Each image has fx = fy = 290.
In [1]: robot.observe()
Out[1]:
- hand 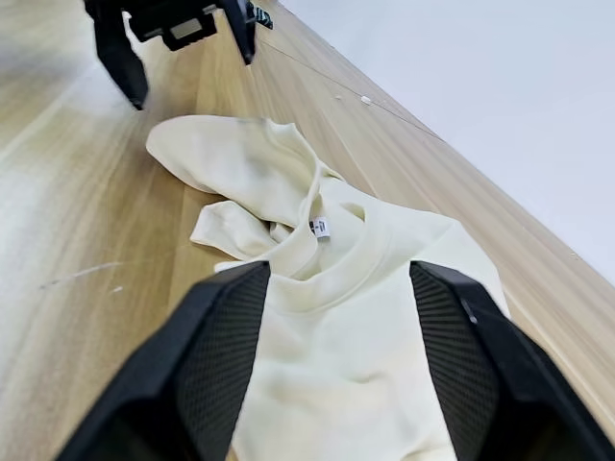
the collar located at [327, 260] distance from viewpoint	194 millimeters
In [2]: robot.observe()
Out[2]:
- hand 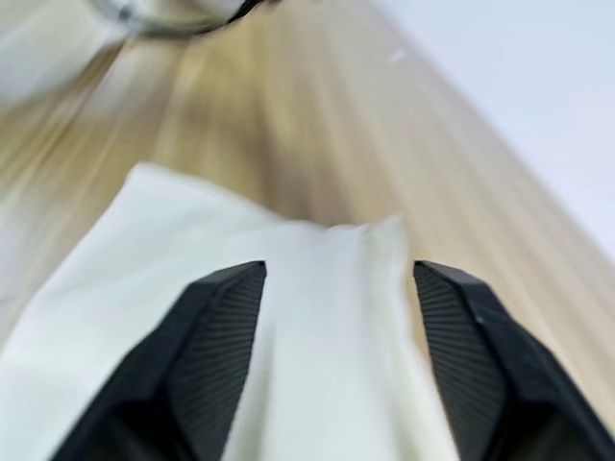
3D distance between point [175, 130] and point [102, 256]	119 millimeters
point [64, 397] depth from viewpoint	98 millimeters
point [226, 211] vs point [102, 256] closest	Point [102, 256]
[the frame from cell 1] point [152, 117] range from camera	275 millimeters
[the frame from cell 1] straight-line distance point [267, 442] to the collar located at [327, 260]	107 millimeters
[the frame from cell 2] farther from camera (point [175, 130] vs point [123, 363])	Point [175, 130]
